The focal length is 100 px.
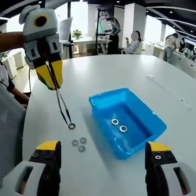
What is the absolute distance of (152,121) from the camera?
20.4 centimetres

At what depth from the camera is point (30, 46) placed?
141 mm

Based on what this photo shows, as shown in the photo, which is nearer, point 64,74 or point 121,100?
point 121,100

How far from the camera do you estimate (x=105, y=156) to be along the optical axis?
177 millimetres

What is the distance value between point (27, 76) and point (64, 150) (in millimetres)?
2902

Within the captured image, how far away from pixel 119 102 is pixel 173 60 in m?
2.648

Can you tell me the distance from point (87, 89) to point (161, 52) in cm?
331.0

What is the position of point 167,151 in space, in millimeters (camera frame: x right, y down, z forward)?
(96, 75, 96)

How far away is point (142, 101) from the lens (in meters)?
0.231

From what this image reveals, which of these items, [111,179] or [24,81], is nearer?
[111,179]

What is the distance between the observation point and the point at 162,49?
7.882 ft

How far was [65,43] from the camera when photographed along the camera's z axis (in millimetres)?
702

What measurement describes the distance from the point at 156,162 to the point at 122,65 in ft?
1.937

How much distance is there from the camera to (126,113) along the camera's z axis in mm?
271

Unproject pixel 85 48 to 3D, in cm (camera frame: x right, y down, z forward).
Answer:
(-41.2, -152.5, 274.8)

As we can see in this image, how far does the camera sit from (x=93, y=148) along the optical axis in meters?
0.192

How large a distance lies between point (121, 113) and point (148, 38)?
16.908 feet

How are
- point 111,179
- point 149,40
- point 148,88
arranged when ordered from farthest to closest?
point 149,40 → point 148,88 → point 111,179

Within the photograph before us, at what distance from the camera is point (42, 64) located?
0.141 meters

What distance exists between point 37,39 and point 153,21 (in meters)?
5.626

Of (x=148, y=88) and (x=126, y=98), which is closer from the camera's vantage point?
(x=126, y=98)

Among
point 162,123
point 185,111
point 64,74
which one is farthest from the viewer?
point 64,74

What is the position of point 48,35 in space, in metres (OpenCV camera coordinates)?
(-0.110, -0.133, 0.160)
